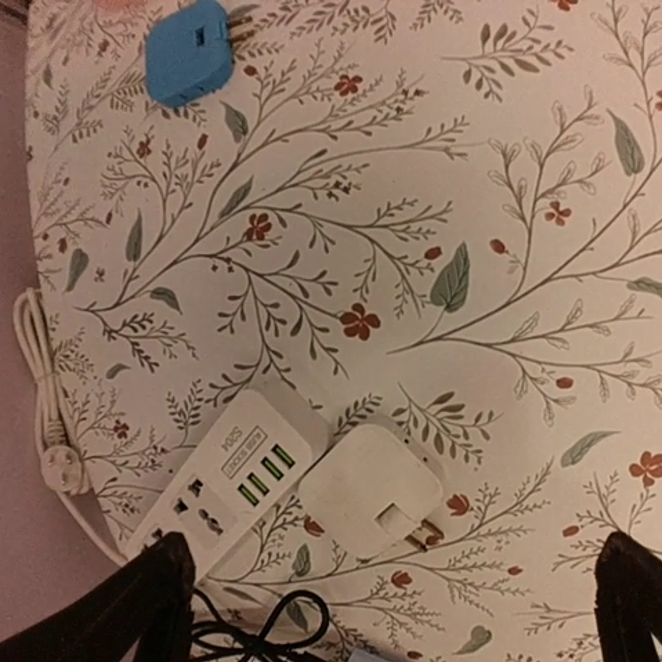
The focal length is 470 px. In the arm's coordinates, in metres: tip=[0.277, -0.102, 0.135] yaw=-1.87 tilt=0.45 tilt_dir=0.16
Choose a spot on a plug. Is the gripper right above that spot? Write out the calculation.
Plug: pixel (375, 489)
Going straight down, the gripper lands at: (451, 424)
Error right in the image ≈ -0.034 m
Error up in the image ≈ -0.031 m
Image right, in the arm's axes = (cos(yaw), sin(yaw)) = (cos(-1.87), sin(-1.87)) = (-0.295, -0.956)
Image up, in the arm's axes = (-sin(yaw), cos(yaw)) = (0.956, -0.295)
Move = error right × image right + error up × image up = -0.034 × (-0.295, -0.956) + (-0.031) × (0.956, -0.295) = (-0.020, 0.042) m
New position = tip + move = (0.277, -0.102) + (-0.020, 0.042) = (0.257, -0.060) m
Distance to move = √((-0.020)² + 0.042²) = 0.047 m
Lined up (within 0.02 m)? 0.047 ≥ 0.02, so no
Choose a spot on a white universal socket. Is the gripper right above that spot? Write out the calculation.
White universal socket: pixel (267, 438)
Going straight down, the gripper lands at: (451, 424)
Error right in the image ≈ -0.083 m
Error up in the image ≈ -0.006 m
Image right, in the arm's axes = (cos(yaw), sin(yaw)) = (cos(-1.87), sin(-1.87)) = (-0.295, -0.956)
Image up, in the arm's axes = (-sin(yaw), cos(yaw)) = (0.956, -0.295)
Move = error right × image right + error up × image up = -0.083 × (-0.295, -0.956) + (-0.006) × (0.956, -0.295) = (0.019, 0.081) m
New position = tip + move = (0.277, -0.102) + (0.019, 0.081) = (0.296, -0.021) m
Distance to move = √(0.019² + 0.081²) = 0.083 m
Lined up (within 0.02 m)? 0.083 ≥ 0.02, so no
